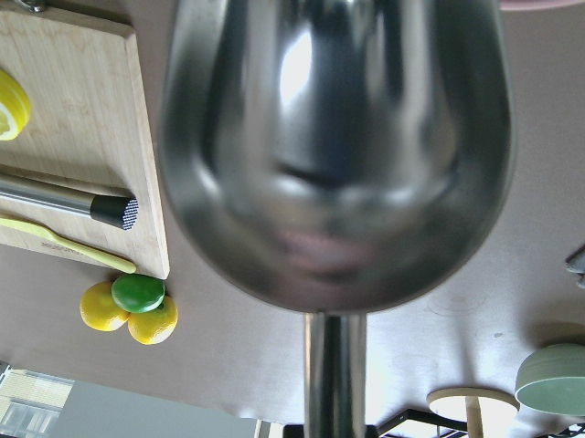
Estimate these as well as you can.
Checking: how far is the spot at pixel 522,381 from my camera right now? From the viewpoint of this photo, the spot at pixel 522,381 is 0.519 meters away.
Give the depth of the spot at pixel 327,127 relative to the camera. The distance from the camera to the spot at pixel 327,127 is 0.125 meters.
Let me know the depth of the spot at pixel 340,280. The distance from the camera to the spot at pixel 340,280 comes out to 0.125 meters.
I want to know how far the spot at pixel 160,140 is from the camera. Seen from the camera, the spot at pixel 160,140 lies at a depth of 0.147 meters.
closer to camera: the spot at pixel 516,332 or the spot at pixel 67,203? Measured from the camera, the closer of the spot at pixel 516,332 and the spot at pixel 67,203 is the spot at pixel 67,203.
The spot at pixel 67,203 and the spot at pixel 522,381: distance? The spot at pixel 67,203 and the spot at pixel 522,381 sit about 0.553 meters from each other.
